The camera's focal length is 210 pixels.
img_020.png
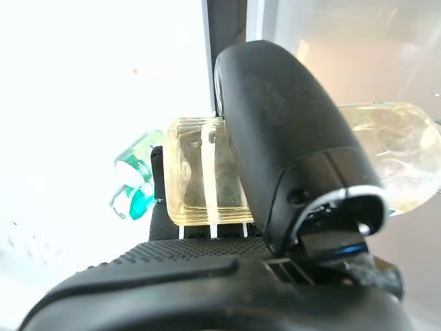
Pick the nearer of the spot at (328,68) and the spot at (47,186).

the spot at (328,68)

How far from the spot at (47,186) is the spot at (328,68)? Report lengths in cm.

approx. 39.9 cm

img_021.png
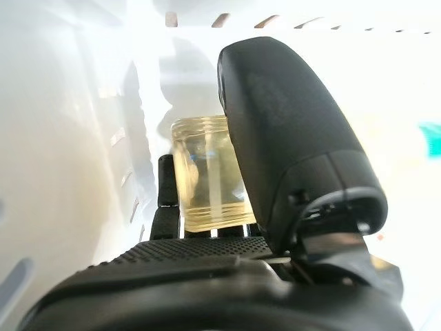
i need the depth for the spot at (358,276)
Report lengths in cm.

approx. 4.5 cm

